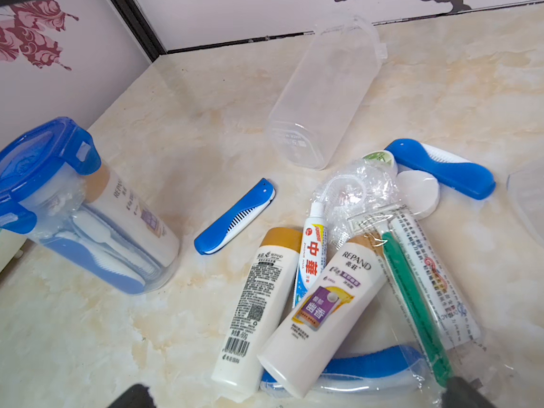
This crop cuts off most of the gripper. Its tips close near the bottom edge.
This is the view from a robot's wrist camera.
the wrapped razor at (416, 309) fingertip range:
13 cm
fingertip-to-round tub at (419, 193) lateral offset:
Right 10 cm
tool tip to the closed jar at (70, 210) along axis:
15 cm
depth reading for the round tub at (419, 193):
26 cm
the toothpaste tube at (312, 259) separation from fingertips:
16 cm
